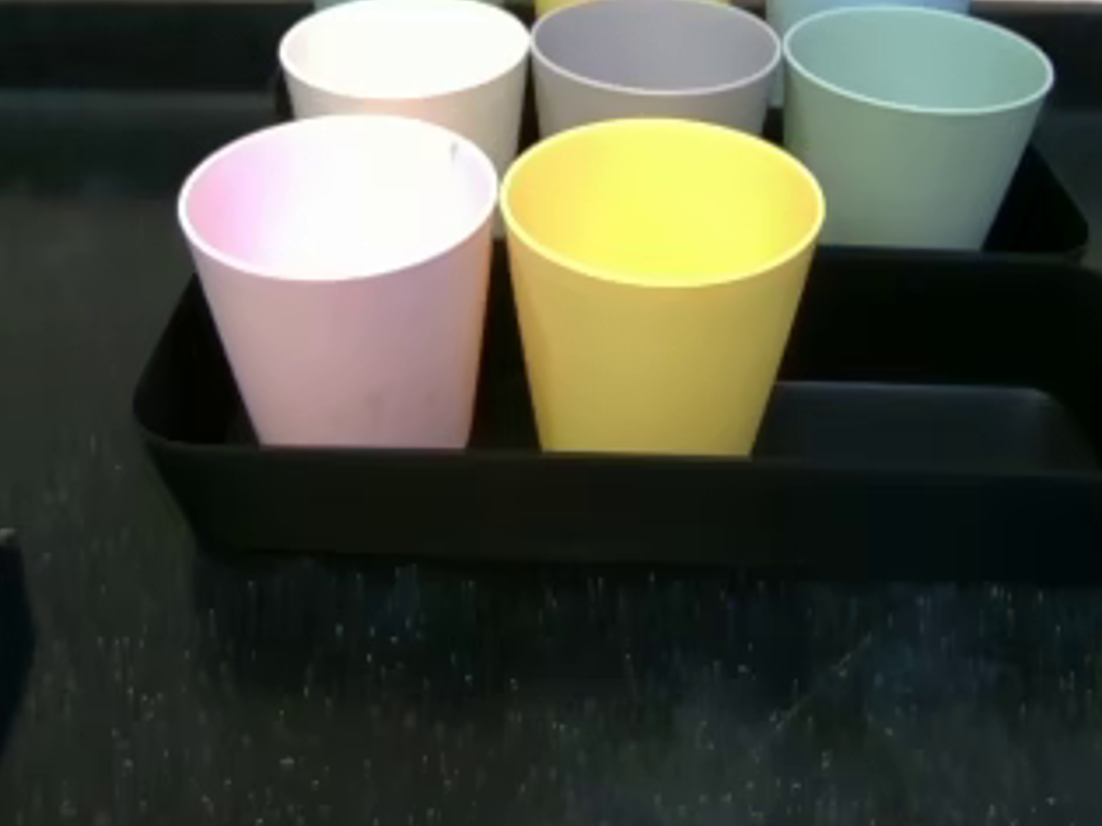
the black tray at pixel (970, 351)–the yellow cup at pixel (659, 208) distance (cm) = 11.0
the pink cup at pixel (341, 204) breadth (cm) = 6.5
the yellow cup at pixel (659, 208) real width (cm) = 6.5
